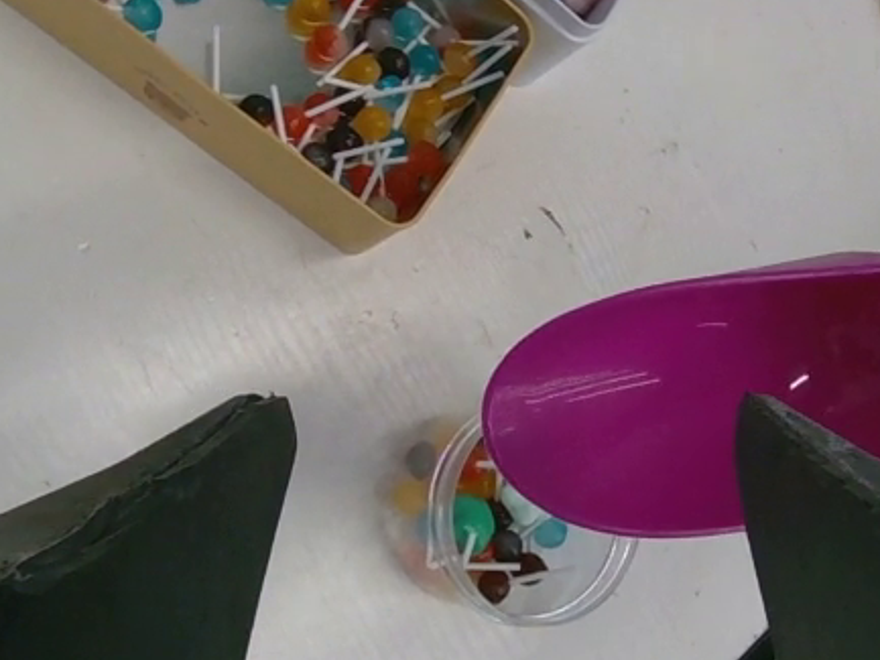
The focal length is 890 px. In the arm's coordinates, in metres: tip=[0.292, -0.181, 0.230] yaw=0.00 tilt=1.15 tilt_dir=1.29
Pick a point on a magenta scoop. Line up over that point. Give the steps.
Magenta scoop: pixel (866, 338)
Going straight down, the gripper lands at: (212, 450)
Offset right in the image ≈ 0.086 m
Offset up in the image ≈ 0.019 m
Image right, in the arm's axes = (cos(yaw), sin(yaw)) = (cos(0.00), sin(0.00)) = (1.000, 0.000)
Image up, in the arm's axes = (-sin(yaw), cos(yaw)) = (0.000, 1.000)
Move = offset right * image right + offset up * image up = 0.086 * (1.000, 0.000) + 0.019 * (0.000, 1.000) = (0.086, 0.019) m
Target = tip + move = (0.292, -0.181) + (0.086, 0.019) = (0.378, -0.162) m
Length of the move = sqrt(0.086^2 + 0.019^2) = 0.088 m
Lined up to begin with (within 0.02 m)? 0.088 >= 0.02, so no
